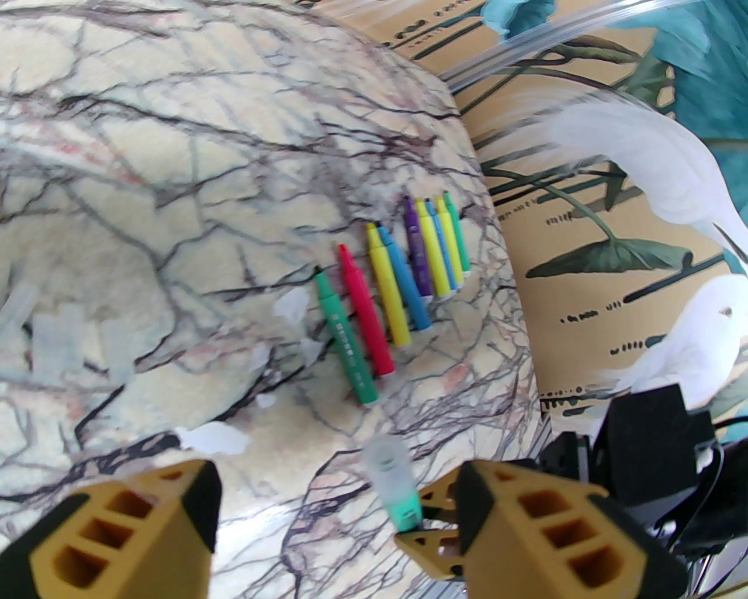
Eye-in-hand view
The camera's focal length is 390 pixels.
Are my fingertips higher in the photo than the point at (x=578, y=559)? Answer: Yes
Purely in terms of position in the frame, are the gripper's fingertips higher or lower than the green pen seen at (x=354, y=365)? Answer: Lower
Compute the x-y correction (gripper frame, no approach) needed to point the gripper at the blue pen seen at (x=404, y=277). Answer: 8.0 centimeters right; 8.2 centimeters down
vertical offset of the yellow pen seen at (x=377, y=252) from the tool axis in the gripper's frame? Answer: 5.4 centimeters down
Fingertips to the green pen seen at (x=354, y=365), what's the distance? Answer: About 21.6 centimeters
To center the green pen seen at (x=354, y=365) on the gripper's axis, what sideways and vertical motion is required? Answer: 2.5 centimeters right; 11.2 centimeters down
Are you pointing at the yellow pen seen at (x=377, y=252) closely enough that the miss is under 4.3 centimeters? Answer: No
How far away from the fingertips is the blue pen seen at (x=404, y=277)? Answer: About 30.2 centimeters
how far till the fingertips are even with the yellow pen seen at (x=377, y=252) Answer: About 27.4 centimeters
